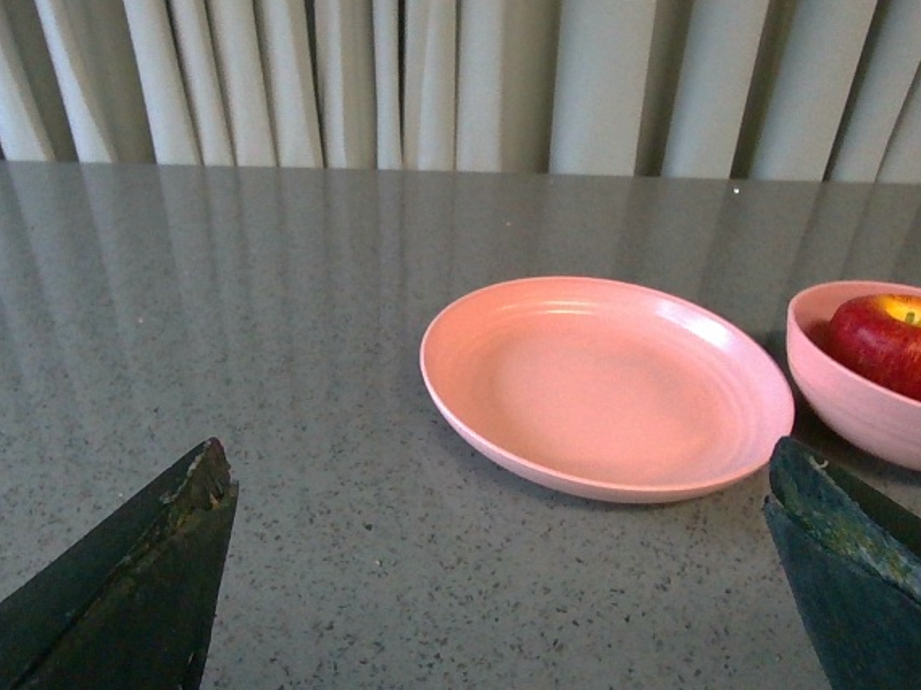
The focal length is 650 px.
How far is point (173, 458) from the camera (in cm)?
31.6
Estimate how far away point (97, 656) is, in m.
0.065
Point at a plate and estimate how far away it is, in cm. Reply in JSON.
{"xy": [608, 384], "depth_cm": 37.1}
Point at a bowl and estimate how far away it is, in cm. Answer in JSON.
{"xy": [858, 402], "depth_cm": 29.1}
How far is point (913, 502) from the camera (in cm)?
30.0
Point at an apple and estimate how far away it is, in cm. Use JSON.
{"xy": [899, 342], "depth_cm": 31.3}
